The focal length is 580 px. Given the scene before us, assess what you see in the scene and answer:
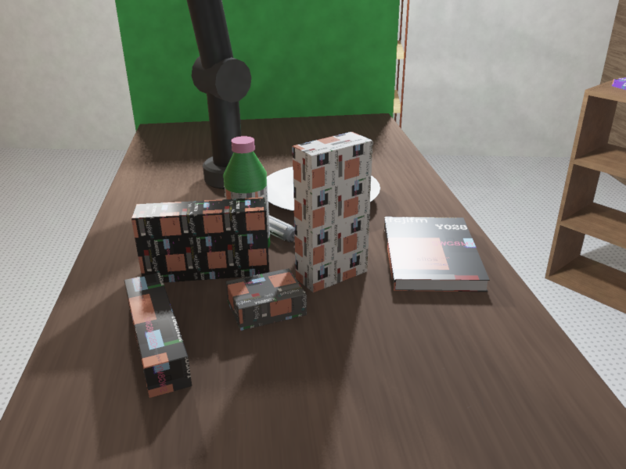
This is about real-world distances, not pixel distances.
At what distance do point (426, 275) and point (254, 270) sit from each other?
22.2 centimetres

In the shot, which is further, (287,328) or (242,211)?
(242,211)

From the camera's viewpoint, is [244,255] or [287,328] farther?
[244,255]

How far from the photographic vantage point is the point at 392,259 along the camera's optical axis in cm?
76.7

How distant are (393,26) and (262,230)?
0.78 m

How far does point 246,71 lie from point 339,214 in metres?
0.37

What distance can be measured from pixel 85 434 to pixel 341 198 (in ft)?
1.21

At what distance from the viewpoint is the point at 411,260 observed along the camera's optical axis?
0.76 meters

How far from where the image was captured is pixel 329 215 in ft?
2.28

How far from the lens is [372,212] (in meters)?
0.93

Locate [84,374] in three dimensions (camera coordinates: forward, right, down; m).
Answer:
(0.603, -0.238, 0.145)

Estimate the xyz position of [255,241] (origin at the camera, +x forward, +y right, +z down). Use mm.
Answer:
(741, -74, 9)

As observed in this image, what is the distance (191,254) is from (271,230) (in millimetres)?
151

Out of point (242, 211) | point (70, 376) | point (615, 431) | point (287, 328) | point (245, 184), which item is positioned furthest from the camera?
point (245, 184)

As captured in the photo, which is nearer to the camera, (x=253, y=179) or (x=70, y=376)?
(x=70, y=376)

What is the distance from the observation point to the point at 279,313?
673 millimetres

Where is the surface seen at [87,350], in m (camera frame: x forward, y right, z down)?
(0.636, -0.248, 0.128)

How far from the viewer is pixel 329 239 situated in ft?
2.33

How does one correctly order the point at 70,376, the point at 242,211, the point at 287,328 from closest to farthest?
1. the point at 70,376
2. the point at 287,328
3. the point at 242,211

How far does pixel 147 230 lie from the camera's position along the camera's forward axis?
71.6cm

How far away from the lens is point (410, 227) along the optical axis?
84.7 cm

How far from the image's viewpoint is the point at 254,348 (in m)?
0.64

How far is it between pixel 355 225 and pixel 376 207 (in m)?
0.23
